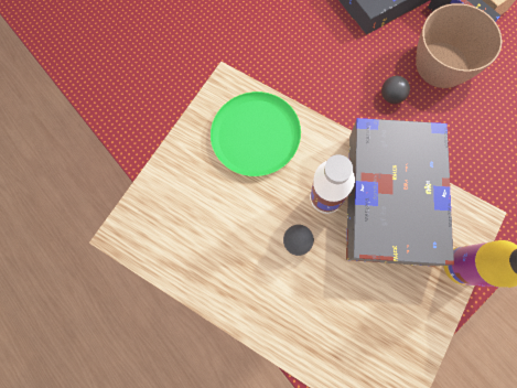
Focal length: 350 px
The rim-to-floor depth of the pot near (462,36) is 0.071 m.
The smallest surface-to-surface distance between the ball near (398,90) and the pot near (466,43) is 0.032 m.
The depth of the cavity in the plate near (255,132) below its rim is 0.011 m.
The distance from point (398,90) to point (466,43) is 0.160 m.
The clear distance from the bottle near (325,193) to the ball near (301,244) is 0.032 m.
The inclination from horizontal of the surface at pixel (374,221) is 0°.
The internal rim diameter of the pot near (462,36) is 0.110 m.
